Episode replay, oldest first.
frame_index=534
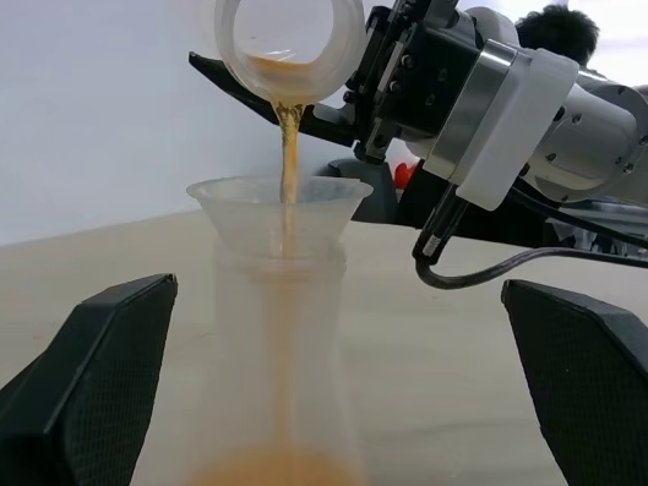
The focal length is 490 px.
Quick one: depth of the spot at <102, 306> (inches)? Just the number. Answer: 2.9
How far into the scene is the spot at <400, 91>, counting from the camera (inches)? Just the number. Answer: 7.2
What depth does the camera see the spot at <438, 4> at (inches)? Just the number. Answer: 7.1
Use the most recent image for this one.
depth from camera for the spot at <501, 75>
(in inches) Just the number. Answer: 6.3
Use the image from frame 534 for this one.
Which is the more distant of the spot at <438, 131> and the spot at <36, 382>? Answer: spot at <438, 131>
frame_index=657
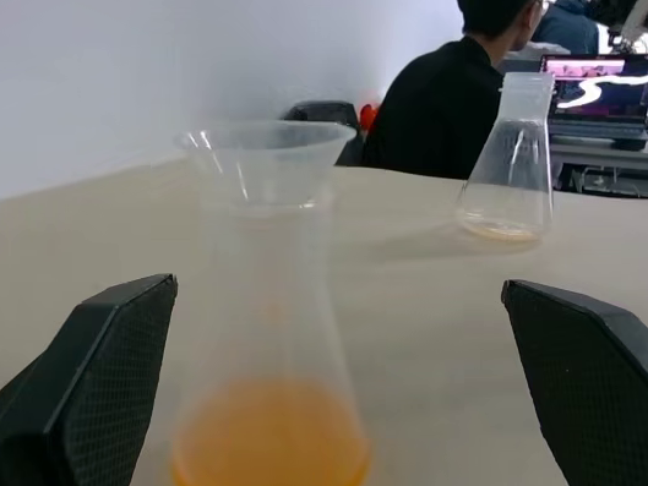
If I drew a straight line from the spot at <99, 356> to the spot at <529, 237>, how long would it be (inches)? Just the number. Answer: 19.8
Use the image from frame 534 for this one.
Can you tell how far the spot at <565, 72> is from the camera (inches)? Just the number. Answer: 6.0
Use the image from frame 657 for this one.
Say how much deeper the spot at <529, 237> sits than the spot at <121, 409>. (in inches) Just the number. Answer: 17.1
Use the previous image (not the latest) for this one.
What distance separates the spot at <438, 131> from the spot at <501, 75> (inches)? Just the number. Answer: 1.1
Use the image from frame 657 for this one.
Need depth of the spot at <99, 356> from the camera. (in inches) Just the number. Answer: 2.5
